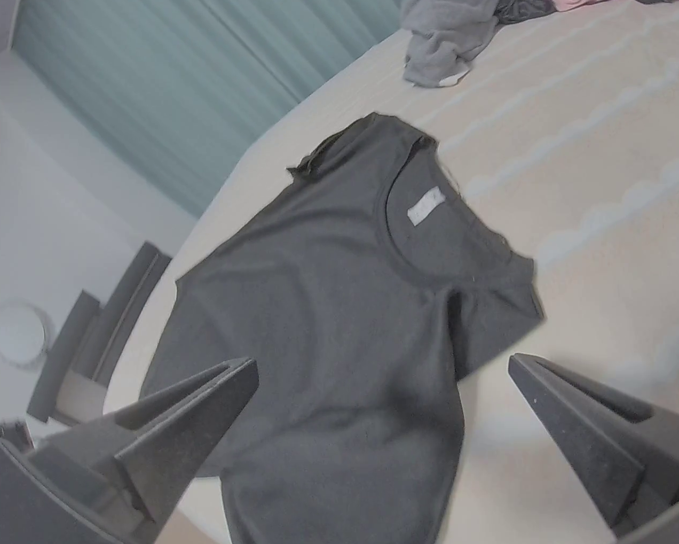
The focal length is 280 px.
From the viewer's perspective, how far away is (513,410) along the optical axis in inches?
4.16

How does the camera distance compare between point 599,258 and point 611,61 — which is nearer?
point 599,258

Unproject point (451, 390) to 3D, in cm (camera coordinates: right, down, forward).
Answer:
(5.3, 6.0, 12.7)

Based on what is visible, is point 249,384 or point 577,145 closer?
point 249,384

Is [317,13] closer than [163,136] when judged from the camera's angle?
Yes

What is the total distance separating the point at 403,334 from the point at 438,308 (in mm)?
26

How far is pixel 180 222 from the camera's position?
7.875 ft

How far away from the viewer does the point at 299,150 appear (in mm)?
582

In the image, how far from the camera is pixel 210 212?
38.29 inches

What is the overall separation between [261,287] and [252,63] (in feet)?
5.160

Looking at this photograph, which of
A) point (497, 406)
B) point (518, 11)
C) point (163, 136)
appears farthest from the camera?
point (163, 136)

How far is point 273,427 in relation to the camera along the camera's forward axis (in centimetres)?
19.3

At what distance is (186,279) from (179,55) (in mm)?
1582

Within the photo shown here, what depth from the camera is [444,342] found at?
0.142 metres

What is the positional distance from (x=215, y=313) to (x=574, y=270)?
0.407 m

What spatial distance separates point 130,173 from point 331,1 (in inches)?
85.33

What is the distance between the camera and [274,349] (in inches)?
9.73

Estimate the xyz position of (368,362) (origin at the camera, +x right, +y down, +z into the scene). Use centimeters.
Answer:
(1.7, 5.7, 17.2)

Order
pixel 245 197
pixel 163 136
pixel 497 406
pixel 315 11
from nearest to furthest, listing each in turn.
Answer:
1. pixel 497 406
2. pixel 245 197
3. pixel 315 11
4. pixel 163 136

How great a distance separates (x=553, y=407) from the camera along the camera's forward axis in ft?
0.205

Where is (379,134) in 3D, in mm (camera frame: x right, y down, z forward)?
(48, -172, 319)

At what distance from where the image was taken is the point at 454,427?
0.116 m

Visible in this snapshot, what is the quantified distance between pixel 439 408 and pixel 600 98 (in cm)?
24.6
